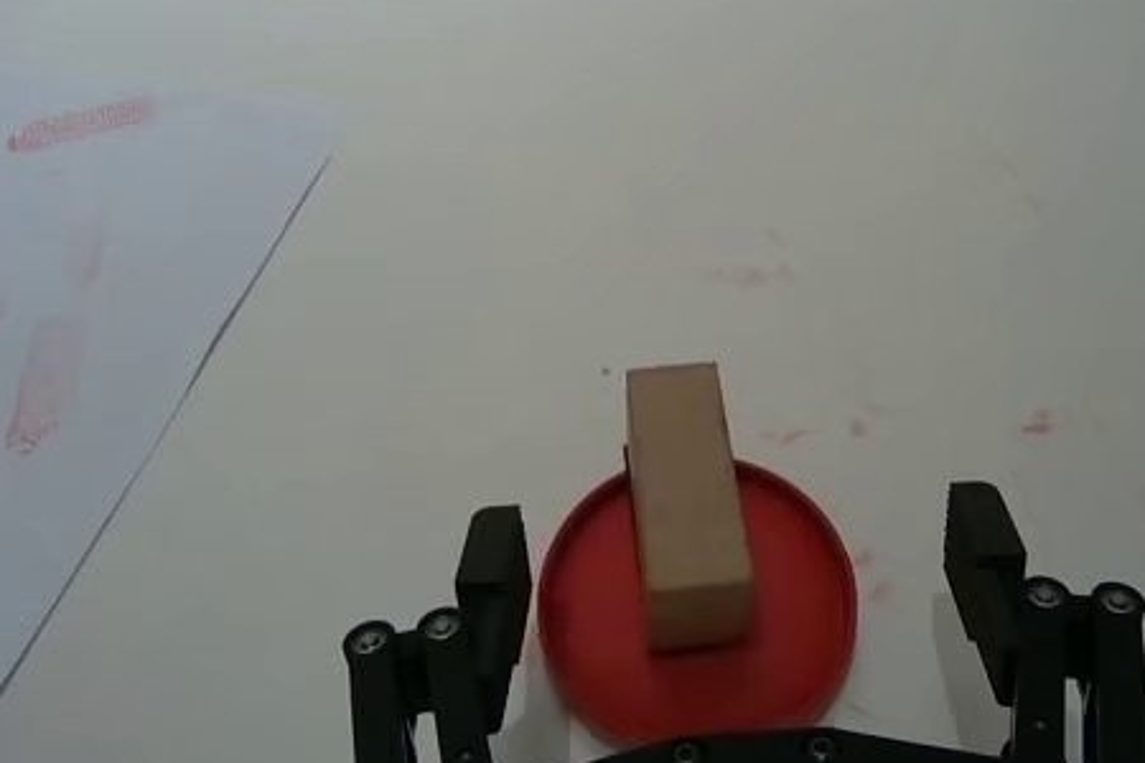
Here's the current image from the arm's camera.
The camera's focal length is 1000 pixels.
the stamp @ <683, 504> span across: 2 cm
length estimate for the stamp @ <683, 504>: 6 cm
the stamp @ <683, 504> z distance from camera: 19 cm
